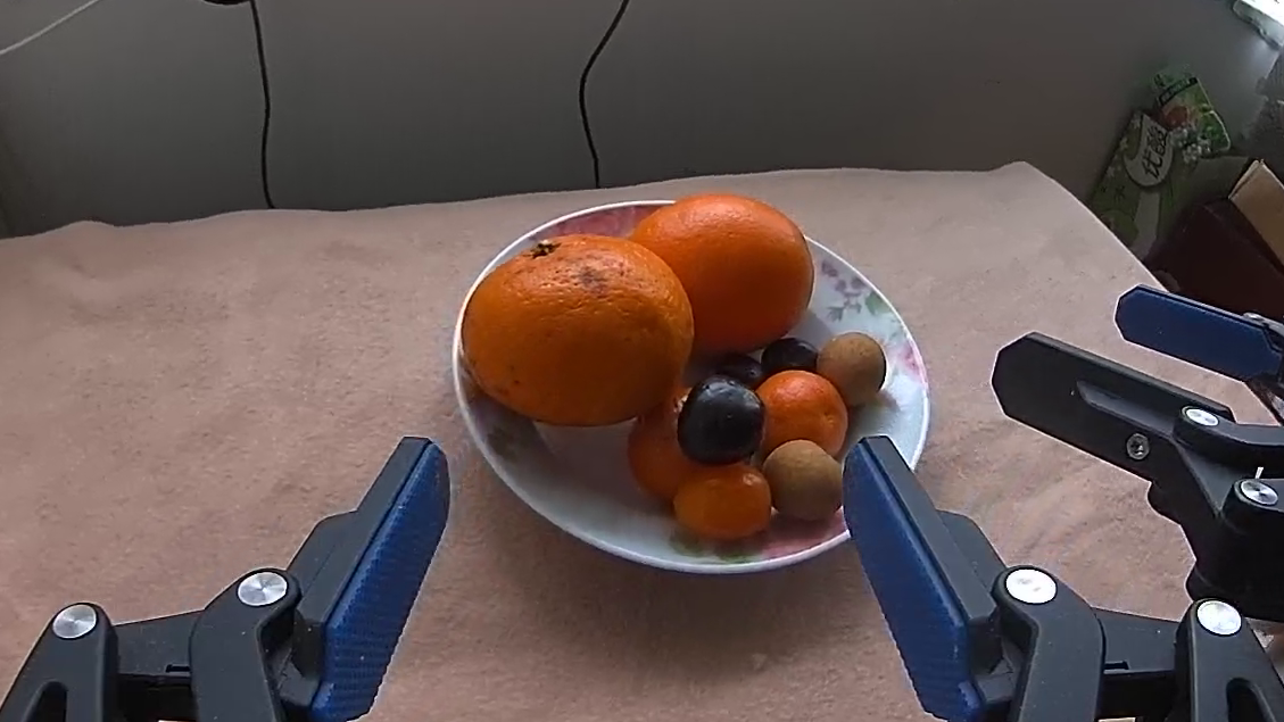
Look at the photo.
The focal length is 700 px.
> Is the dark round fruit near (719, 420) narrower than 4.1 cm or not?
yep
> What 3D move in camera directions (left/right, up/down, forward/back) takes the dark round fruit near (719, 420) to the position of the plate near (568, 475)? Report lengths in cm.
4.6 cm to the left; 2.4 cm down; 2.1 cm forward
